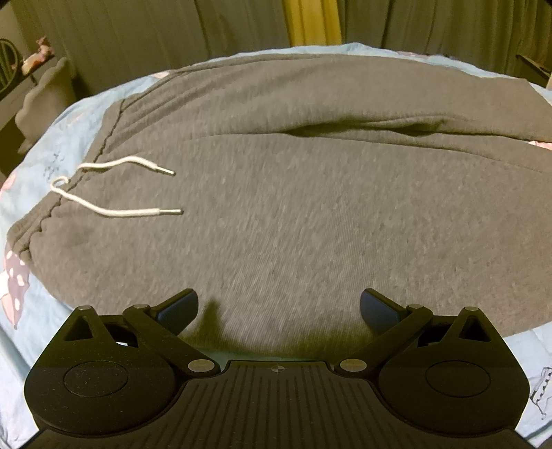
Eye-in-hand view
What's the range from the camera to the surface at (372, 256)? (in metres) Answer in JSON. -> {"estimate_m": 0.160}
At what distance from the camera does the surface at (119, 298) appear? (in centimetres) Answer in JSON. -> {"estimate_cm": 15.0}
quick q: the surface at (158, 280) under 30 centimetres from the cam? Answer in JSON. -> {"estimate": true}
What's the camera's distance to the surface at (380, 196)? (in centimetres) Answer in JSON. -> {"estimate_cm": 18.9}
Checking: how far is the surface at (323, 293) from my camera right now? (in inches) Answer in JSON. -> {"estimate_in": 5.9}
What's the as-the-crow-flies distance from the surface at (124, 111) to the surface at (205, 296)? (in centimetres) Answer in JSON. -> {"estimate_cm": 32.2}
